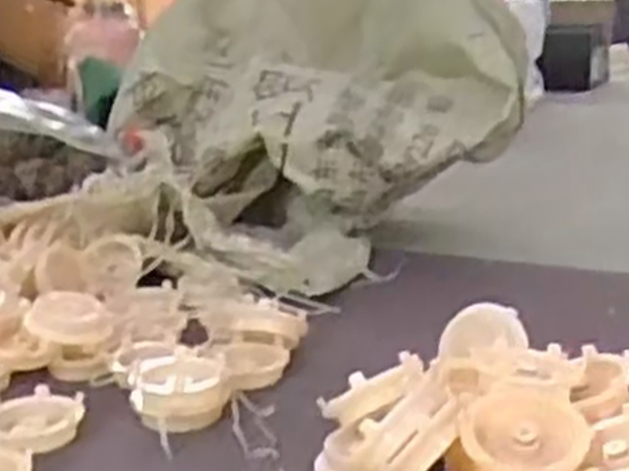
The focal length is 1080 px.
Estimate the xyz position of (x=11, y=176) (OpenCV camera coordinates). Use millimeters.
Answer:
(-269, -52, 965)

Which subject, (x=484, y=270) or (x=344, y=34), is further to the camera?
(x=344, y=34)

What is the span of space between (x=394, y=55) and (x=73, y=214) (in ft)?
1.217

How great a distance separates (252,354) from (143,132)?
1.039 feet

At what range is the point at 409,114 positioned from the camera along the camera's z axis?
944 millimetres

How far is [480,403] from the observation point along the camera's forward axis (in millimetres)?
526

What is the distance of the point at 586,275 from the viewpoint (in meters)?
0.946

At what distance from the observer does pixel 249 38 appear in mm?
1015

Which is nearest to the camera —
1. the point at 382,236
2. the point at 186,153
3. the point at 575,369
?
the point at 575,369

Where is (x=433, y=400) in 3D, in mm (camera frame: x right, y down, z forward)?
(58, 80, 518)

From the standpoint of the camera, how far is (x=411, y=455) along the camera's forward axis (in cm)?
50.3

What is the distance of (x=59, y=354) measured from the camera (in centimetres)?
70.6

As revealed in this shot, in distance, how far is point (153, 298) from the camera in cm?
84.5

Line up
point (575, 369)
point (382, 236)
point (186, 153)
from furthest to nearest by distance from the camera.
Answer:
point (382, 236), point (186, 153), point (575, 369)

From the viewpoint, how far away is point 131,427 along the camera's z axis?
2.119 feet

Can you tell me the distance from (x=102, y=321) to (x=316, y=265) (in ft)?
0.754

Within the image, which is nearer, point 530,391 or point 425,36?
point 530,391

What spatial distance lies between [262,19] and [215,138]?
0.155 meters

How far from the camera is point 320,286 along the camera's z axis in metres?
0.883

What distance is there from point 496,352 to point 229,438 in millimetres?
162

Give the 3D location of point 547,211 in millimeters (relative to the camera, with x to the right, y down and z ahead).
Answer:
(249, -26, 1144)

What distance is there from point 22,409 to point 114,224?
0.900 ft

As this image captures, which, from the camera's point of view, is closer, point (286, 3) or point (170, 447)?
point (170, 447)
